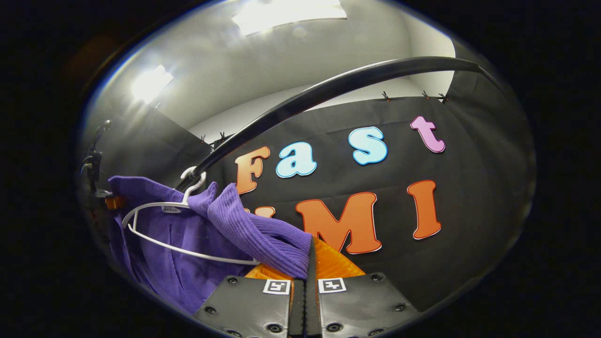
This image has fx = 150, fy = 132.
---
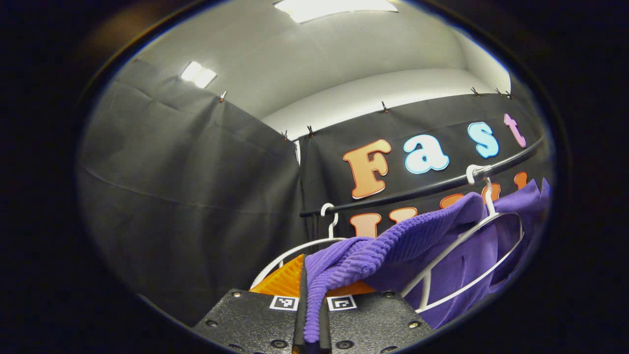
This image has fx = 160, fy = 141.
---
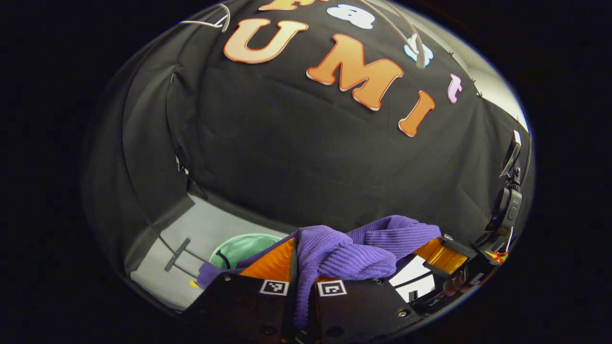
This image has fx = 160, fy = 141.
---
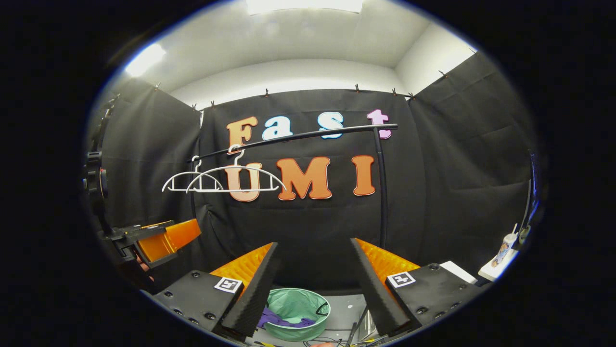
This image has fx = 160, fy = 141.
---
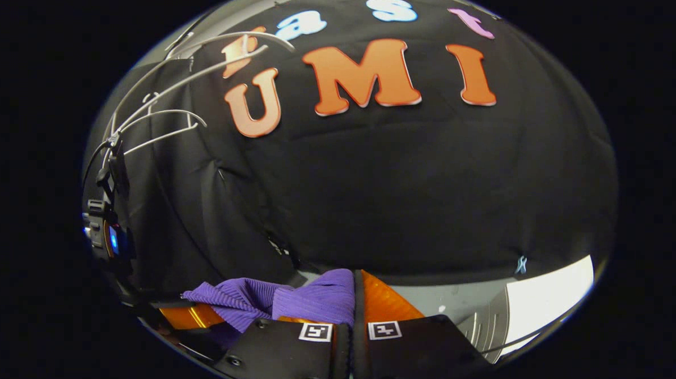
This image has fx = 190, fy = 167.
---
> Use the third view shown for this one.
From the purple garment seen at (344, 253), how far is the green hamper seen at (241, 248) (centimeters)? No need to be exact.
The 3D distance between the purple garment seen at (344, 253) and the green hamper seen at (241, 248) comes to 39 cm.
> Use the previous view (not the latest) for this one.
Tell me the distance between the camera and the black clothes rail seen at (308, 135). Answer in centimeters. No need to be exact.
The range from the camera to the black clothes rail seen at (308, 135) is 47 cm.
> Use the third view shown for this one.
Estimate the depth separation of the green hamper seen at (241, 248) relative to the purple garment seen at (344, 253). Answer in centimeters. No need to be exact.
Depth-wise, the green hamper seen at (241, 248) exceeds the purple garment seen at (344, 253) by 27 cm.
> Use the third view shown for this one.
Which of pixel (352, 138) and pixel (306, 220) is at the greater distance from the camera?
Of pixel (352, 138) and pixel (306, 220), the camera is farther from pixel (306, 220).
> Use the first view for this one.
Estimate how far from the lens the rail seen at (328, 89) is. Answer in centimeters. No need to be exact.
Along the camera's viewing axis, the rail seen at (328, 89) is 10 cm out.
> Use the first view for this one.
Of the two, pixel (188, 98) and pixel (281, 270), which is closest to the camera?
Checking pixel (188, 98) against pixel (281, 270), the one with less depth is pixel (281, 270).
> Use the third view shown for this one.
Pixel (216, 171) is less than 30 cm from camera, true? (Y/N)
N.
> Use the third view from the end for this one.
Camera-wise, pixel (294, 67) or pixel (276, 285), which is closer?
Out of pixel (294, 67) and pixel (276, 285), closest to the camera is pixel (276, 285).
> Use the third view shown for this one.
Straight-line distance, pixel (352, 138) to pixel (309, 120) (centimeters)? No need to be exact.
Measured in 3D, the distance from pixel (352, 138) to pixel (309, 120) is 21 cm.
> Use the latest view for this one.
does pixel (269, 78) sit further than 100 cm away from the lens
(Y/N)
N.
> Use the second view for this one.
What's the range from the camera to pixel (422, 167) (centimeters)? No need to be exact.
From where the picture was taken, pixel (422, 167) is about 60 cm away.
